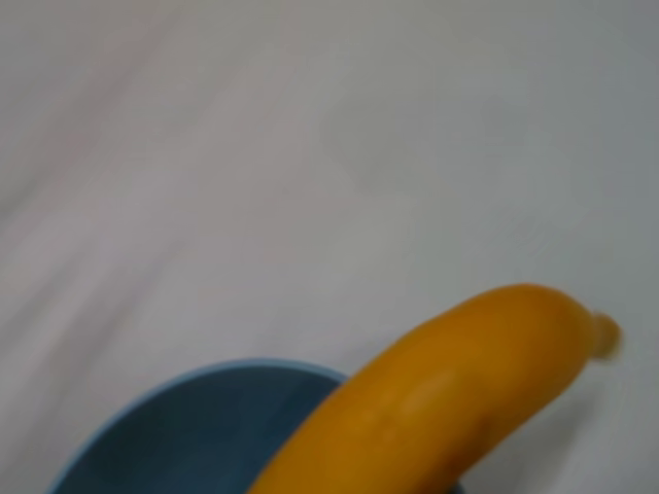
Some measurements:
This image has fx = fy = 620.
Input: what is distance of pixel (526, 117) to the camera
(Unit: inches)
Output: Roughly 12.9 inches
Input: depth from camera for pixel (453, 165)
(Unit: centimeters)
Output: Roughly 31.8 centimeters
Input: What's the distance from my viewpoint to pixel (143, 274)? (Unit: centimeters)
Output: Roughly 30.7 centimeters
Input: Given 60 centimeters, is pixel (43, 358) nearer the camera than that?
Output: Yes
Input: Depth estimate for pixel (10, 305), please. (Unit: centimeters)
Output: Roughly 30.9 centimeters
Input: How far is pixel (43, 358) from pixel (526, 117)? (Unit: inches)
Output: Roughly 10.5 inches
